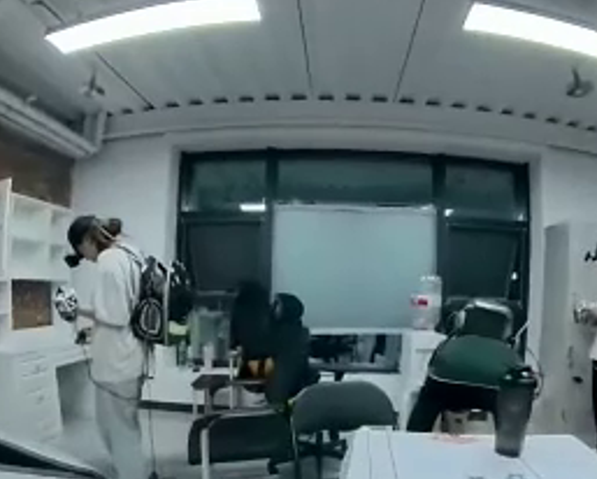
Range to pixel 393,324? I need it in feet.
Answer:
About 11 ft
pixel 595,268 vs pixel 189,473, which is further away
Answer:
Pixel 595,268
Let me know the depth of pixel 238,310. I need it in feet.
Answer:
About 9 ft
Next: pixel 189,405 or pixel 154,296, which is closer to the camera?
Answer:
Pixel 154,296
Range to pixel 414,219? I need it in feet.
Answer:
About 11 ft
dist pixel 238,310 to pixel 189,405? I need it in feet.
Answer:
About 4 ft
